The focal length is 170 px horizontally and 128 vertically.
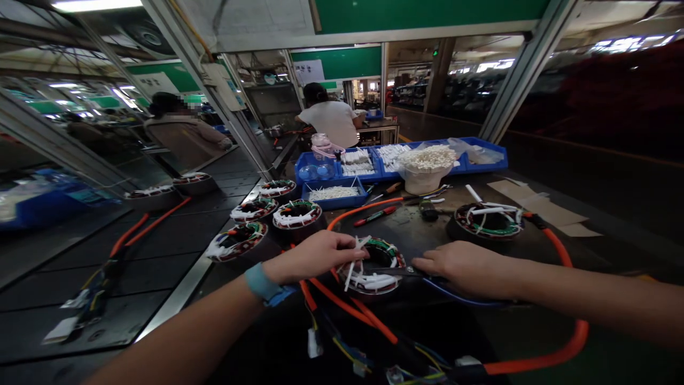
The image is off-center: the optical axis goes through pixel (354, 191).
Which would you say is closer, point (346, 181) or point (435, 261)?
point (435, 261)

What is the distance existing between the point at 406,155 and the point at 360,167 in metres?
0.251

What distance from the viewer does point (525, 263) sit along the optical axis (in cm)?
19.5

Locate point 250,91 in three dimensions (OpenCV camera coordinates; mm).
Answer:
(-1113, -1416, 1785)

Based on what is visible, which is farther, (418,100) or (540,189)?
(418,100)

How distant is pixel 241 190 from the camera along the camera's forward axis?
2.332 ft

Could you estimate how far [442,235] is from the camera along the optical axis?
0.405 metres

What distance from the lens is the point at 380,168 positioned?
610 mm

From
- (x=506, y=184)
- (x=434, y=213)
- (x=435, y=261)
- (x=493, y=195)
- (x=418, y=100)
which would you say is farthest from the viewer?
(x=418, y=100)

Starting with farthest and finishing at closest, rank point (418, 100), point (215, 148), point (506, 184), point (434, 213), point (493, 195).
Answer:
point (418, 100)
point (215, 148)
point (506, 184)
point (493, 195)
point (434, 213)

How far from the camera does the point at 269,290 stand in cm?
18.2

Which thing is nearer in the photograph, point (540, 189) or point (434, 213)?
point (434, 213)

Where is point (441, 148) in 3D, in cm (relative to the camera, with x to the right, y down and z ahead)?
(23.1, -15.2, 44.7)

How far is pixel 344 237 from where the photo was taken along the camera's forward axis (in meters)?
0.240

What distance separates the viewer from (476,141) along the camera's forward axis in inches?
29.11

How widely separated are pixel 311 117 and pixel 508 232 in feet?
4.855

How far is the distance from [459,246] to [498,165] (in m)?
0.615

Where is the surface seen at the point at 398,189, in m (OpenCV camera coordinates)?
(0.154, -0.009, 0.595)

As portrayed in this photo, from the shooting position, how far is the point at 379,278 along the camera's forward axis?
0.808ft

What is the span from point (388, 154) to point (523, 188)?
0.476 meters

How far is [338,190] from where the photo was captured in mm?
589

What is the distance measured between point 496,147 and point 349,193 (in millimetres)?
616

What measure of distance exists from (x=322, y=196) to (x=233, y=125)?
407mm
